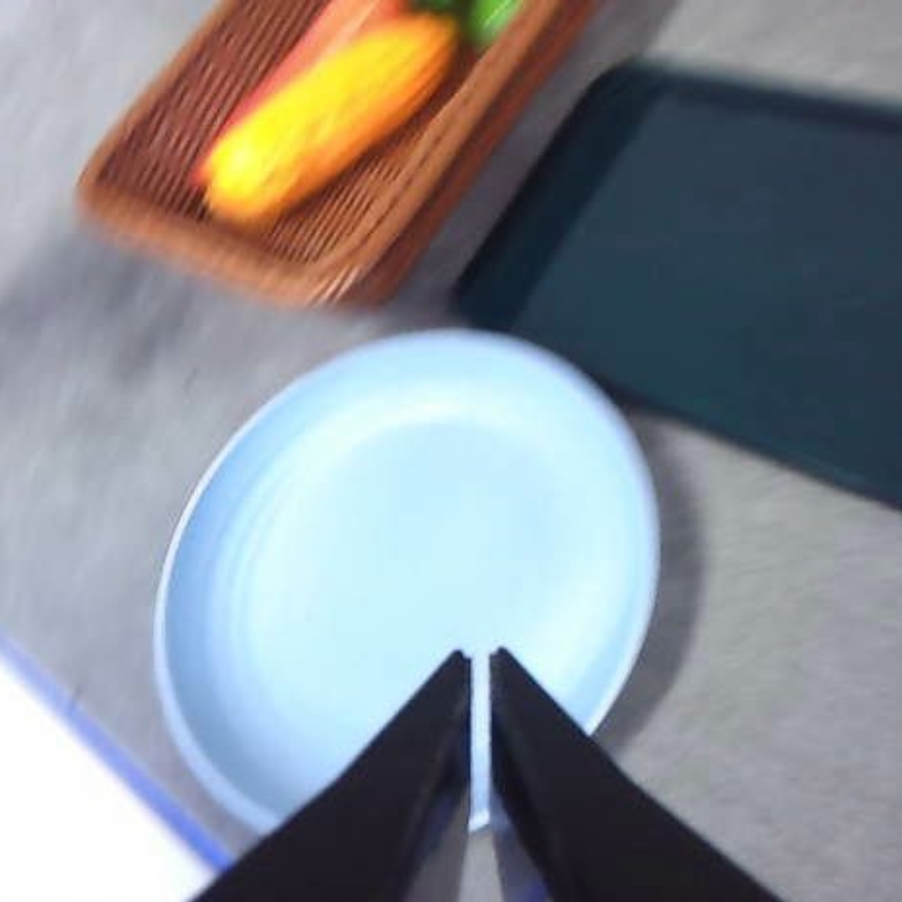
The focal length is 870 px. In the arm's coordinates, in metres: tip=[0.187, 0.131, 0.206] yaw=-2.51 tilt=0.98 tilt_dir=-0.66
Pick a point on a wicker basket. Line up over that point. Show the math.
Wicker basket: pixel (346, 247)
Going straight down, the gripper lands at: (708, 858)
Gap right in the picture ≈ -0.101 m
Gap up in the picture ≈ 0.221 m
Picture right, in the arm's axes = (cos(yaw), sin(yaw)) = (cos(-2.51), sin(-2.51)) = (-0.807, -0.590)
Picture up, in the arm's axes = (-sin(yaw), cos(yaw)) = (0.590, -0.807)
Move = gap right × picture right + gap up × picture up = -0.101 × (-0.807, -0.590) + 0.221 × (0.590, -0.807) = (0.212, -0.119) m
Target = tip + move = (0.187, 0.131) + (0.212, -0.119) = (0.399, 0.012) m
Distance to move = √(0.212² + (-0.119)²) = 0.243 m
Lined up before the move (within 0.02 m)? 0.243 ≥ 0.02, so no
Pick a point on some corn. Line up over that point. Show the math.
Corn: pixel (358, 96)
Going straight down, the gripper lands at: (708, 858)
Gap right in the picture ≈ -0.114 m
Gap up in the picture ≈ 0.345 m
Picture right, in the arm's axes = (cos(yaw), sin(yaw)) = (cos(-2.51), sin(-2.51)) = (-0.807, -0.590)
Picture up, in the arm's axes = (-sin(yaw), cos(yaw)) = (0.590, -0.807)
Move = gap right × picture right + gap up × picture up = -0.114 × (-0.807, -0.590) + 0.345 × (0.590, -0.807) = (0.296, -0.211) m
Target = tip + move = (0.187, 0.131) + (0.296, -0.211) = (0.483, -0.080) m
Distance to move = √(0.296² + (-0.211)²) = 0.364 m
Lined up before the move (within 0.02 m)? 0.364 ≥ 0.02, so no
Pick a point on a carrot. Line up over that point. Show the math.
Carrot: pixel (319, 43)
Going straight down, the gripper lands at: (708, 858)
Gap right in the picture ≈ -0.137 m
Gap up in the picture ≈ 0.390 m
Picture right, in the arm's axes = (cos(yaw), sin(yaw)) = (cos(-2.51), sin(-2.51)) = (-0.807, -0.590)
Picture up, in the arm's axes = (-sin(yaw), cos(yaw)) = (0.590, -0.807)
Move = gap right × picture right + gap up × picture up = -0.137 × (-0.807, -0.590) + 0.390 × (0.590, -0.807) = (0.341, -0.234) m
Target = tip + move = (0.187, 0.131) + (0.341, -0.234) = (0.528, -0.103) m
Distance to move = √(0.341² + (-0.234)²) = 0.414 m
Lined up before the move (within 0.02 m)? 0.414 ≥ 0.02, so no
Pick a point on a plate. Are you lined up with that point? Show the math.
Plate: pixel (442, 494)
Going straight down, the gripper lands at: (708, 858)
Gap right in the picture ≈ -0.088 m
Gap up in the picture ≈ 0.142 m
Picture right, in the arm's axes = (cos(yaw), sin(yaw)) = (cos(-2.51), sin(-2.51)) = (-0.807, -0.590)
Picture up, in the arm's axes = (-sin(yaw), cos(yaw)) = (0.590, -0.807)
Move = gap right × picture right + gap up × picture up = -0.088 × (-0.807, -0.590) + 0.142 × (0.590, -0.807) = (0.155, -0.063) m
Target = tip + move = (0.187, 0.131) + (0.155, -0.063) = (0.342, 0.068) m
Distance to move = √(0.155² + (-0.063)²) = 0.167 m
Lined up (within 0.02 m)? 0.167 ≥ 0.02, so no
